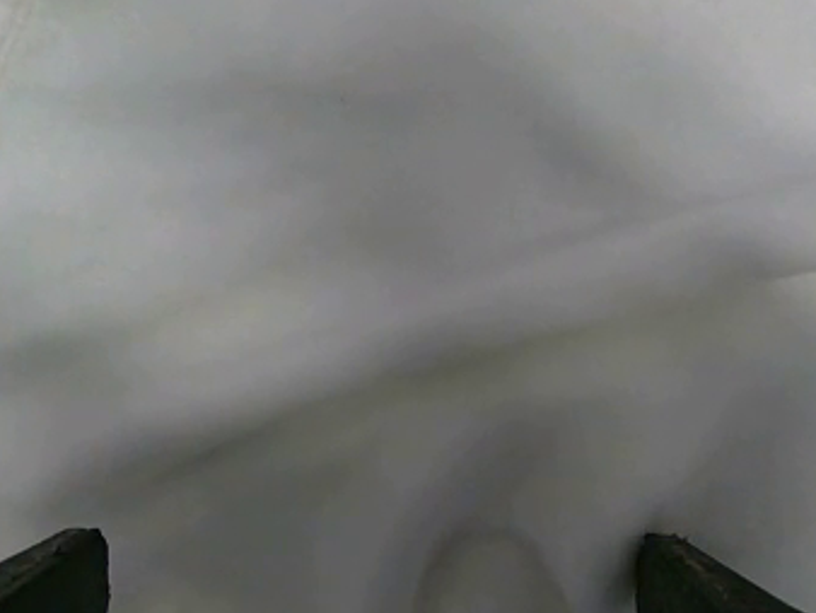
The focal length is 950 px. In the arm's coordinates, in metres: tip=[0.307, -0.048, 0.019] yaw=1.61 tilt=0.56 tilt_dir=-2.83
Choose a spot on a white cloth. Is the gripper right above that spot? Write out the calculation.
White cloth: pixel (382, 240)
Going straight down, the gripper lands at: (375, 534)
Gap right in the image ≈ 0.002 m
Gap up in the image ≈ 0.048 m
Image right, in the arm's axes = (cos(yaw), sin(yaw)) = (cos(1.61), sin(1.61)) = (-0.039, 0.999)
Image up, in the arm's axes = (-sin(yaw), cos(yaw)) = (-0.999, -0.039)
Move = gap right × image right + gap up × image up = 0.002 × (-0.039, 0.999) + 0.048 × (-0.999, -0.039) = (-0.048, 0.000) m
New position = tip + move = (0.307, -0.048) + (-0.048, 0.000) = (0.259, -0.048) m
Distance to move = √((-0.048)² + 0.000²) = 0.048 m
Lined up (within 0.02 m)? 0.048 ≥ 0.02, so no
